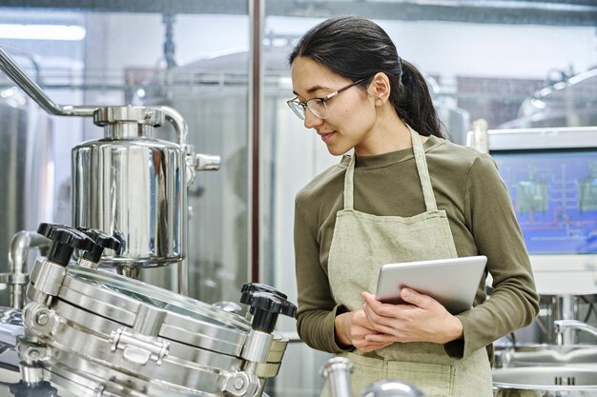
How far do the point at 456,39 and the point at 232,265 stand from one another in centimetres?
115

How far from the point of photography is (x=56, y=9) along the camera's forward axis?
286 centimetres

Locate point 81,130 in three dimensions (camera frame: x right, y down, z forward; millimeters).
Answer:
(-730, -228, 2850)

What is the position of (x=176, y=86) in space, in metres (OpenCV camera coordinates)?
(-0.43, -0.39, 2.97)

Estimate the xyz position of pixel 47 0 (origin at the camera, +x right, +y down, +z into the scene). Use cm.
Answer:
(-85, -67, 286)

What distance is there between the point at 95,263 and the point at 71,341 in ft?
0.47

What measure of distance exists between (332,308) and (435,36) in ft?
5.93

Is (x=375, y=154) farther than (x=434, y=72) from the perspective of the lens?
No

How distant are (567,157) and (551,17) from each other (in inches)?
47.5

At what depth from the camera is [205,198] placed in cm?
300

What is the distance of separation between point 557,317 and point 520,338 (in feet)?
2.08

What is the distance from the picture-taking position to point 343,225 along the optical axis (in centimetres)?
140

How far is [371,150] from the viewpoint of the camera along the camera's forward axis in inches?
55.8

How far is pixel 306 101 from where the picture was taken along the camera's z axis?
1.38 metres

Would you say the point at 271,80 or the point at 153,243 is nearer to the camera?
the point at 153,243

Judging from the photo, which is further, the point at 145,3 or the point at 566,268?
the point at 145,3

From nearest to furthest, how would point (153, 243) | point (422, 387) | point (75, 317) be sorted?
1. point (75, 317)
2. point (422, 387)
3. point (153, 243)

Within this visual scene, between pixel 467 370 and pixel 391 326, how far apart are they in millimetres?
184

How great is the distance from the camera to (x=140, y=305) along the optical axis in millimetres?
1036

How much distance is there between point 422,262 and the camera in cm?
114

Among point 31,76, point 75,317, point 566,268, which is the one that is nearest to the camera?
point 75,317

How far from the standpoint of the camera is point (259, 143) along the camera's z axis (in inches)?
119

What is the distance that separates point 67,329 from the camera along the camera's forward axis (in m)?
1.08
